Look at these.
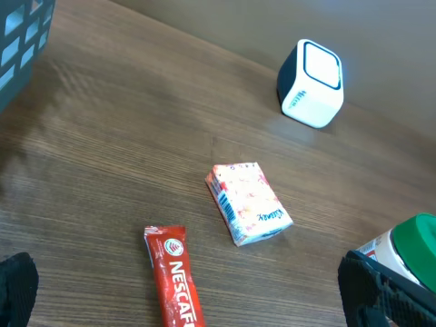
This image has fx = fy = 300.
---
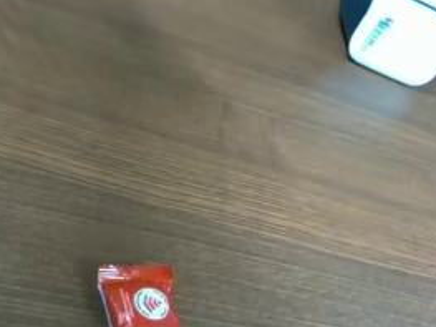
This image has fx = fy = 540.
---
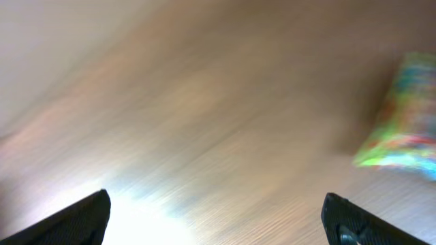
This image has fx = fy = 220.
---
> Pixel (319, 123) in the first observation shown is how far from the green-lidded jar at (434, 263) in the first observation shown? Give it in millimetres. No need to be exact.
About 301 mm.
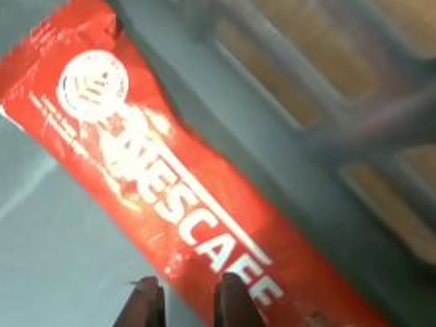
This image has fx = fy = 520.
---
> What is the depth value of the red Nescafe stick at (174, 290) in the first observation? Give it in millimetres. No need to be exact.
Estimated at 194 mm.
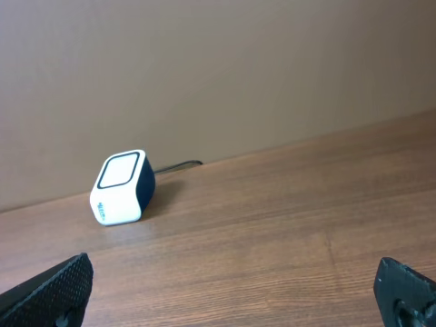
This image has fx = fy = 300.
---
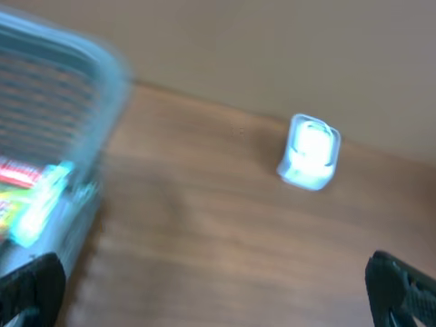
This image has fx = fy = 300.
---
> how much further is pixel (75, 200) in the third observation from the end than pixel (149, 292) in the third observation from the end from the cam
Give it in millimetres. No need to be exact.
57 mm farther.
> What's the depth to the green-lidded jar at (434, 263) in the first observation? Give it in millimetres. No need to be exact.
Around 225 mm.
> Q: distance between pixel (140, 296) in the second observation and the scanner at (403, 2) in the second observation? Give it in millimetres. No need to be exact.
Estimated: 350 mm.
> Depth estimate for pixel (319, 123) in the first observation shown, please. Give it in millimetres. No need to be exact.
Depth: 492 mm.
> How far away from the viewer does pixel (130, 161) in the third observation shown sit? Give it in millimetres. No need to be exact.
About 319 mm from the camera.
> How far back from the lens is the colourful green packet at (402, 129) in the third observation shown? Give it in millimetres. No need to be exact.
238 mm from the camera.
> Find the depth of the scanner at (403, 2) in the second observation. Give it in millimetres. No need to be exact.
Its depth is about 450 mm.
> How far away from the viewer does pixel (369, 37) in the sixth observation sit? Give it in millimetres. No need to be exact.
The camera is 530 mm from pixel (369, 37) in the sixth observation.
